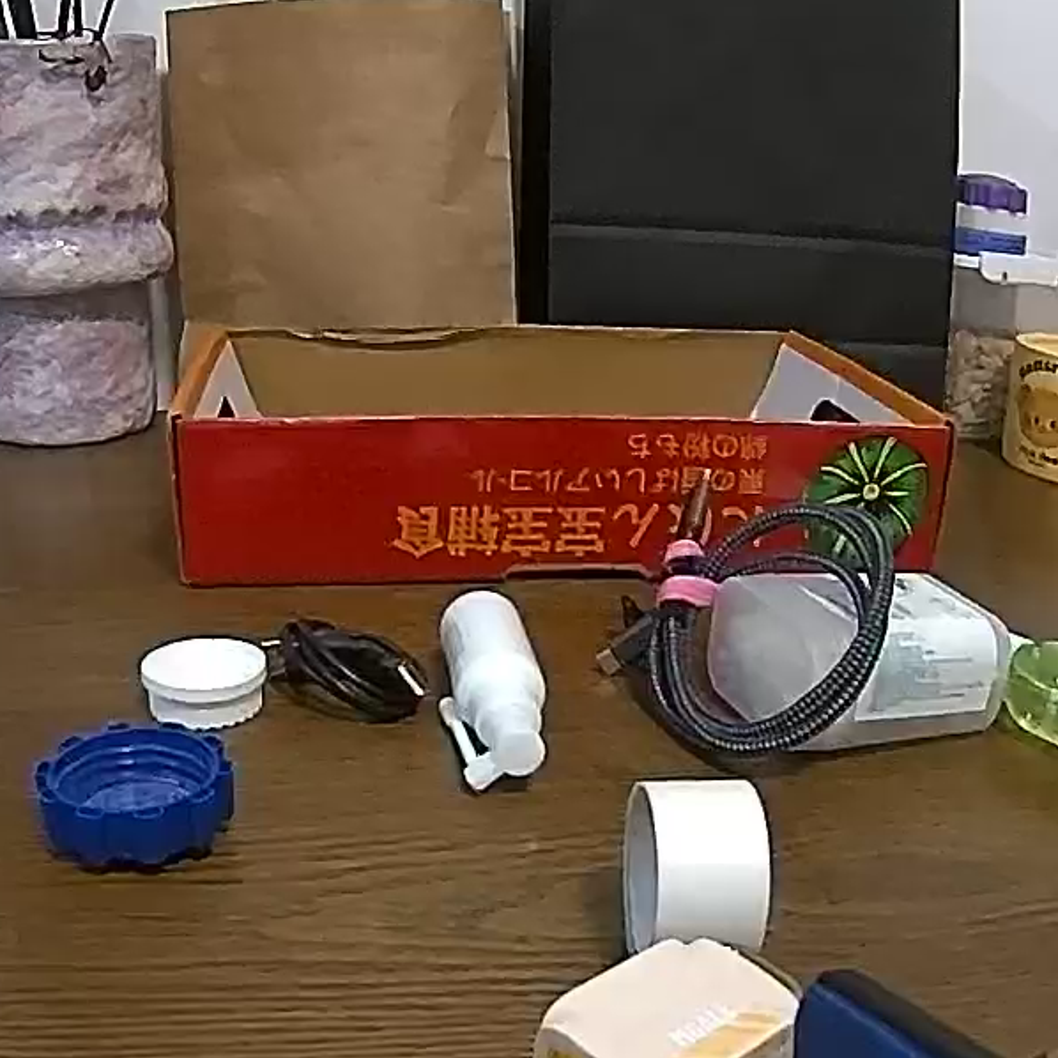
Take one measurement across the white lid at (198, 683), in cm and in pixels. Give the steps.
True span ≈ 3.9 cm
Endpoints: (142, 683), (264, 683)
Apparent span = 264 - 142 = 122 px
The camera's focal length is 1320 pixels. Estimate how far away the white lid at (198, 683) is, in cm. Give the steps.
Distance = focal length * true span / apparent span = 1320 * 3.9 / 122 = 42.2 cm
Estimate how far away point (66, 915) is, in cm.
33.2
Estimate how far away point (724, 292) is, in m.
0.743
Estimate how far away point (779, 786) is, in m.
0.389
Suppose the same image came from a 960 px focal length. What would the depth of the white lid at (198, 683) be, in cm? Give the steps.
Distance = focal length * true span / apparent span = 960 * 3.9 / 122 = 30.7 cm
